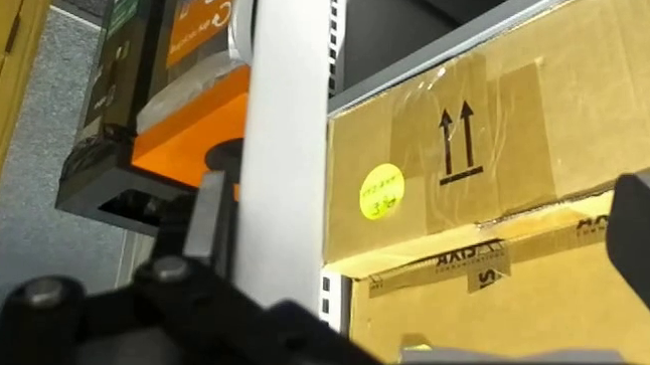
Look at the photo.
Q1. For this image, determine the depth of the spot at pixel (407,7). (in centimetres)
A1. About 112.3 centimetres.

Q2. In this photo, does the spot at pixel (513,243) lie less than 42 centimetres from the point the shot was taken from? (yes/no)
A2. No.

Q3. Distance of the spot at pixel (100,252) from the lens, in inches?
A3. About 65.7 inches.

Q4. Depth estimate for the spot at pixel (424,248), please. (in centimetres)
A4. About 72.6 centimetres.

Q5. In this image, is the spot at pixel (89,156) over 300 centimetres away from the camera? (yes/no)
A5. No.

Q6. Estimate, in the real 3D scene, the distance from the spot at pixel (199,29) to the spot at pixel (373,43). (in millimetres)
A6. About 293 millimetres.

